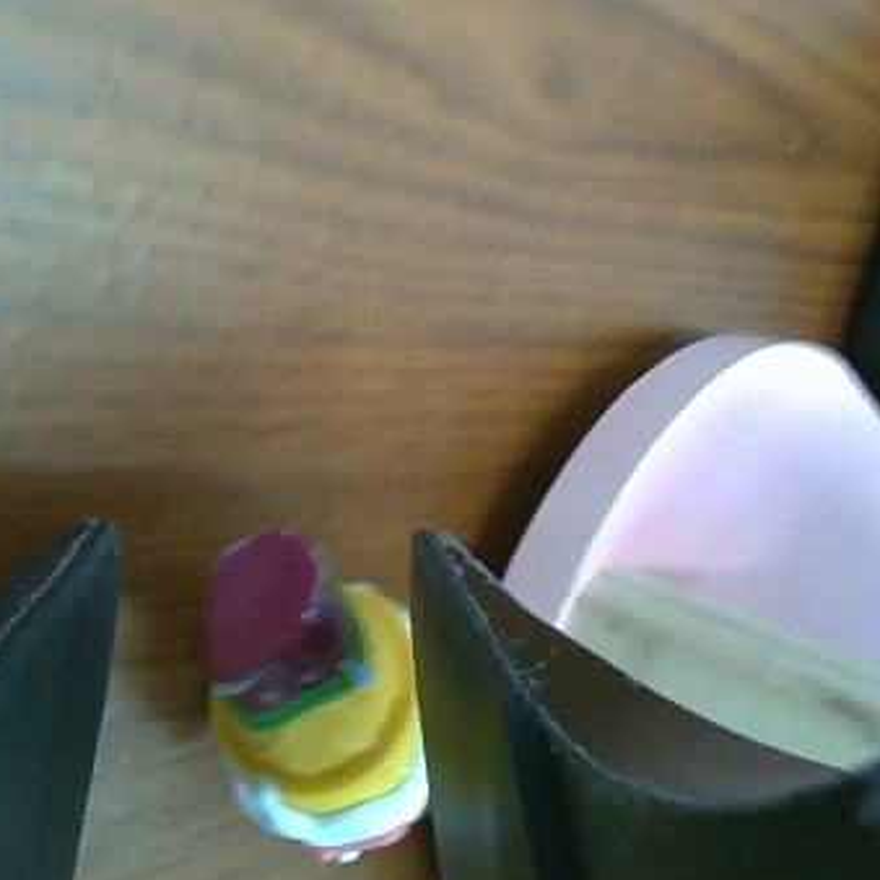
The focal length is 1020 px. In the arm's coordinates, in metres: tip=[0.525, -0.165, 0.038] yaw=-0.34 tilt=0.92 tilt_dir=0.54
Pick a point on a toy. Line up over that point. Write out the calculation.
Toy: pixel (315, 725)
Going straight down, the gripper lands at: (261, 543)
Error right in the image ≈ 0.000 m
Error up in the image ≈ -0.023 m
Image right, in the arm's axes = (cos(yaw), sin(yaw)) = (cos(-0.34), sin(-0.34)) = (0.943, -0.333)
Image up, in the arm's axes = (-sin(yaw), cos(yaw)) = (0.333, 0.943)
Move = error right × image right + error up × image up = 0.000 × (0.943, -0.333) + (-0.023) × (0.333, 0.943) = (-0.008, -0.022) m
New position = tip + move = (0.525, -0.165) + (-0.008, -0.022) = (0.517, -0.187) m
Distance to move = √((-0.008)² + (-0.022)²) = 0.023 m
Lined up already (within 0.02 m)? 0.023 ≥ 0.02, so no
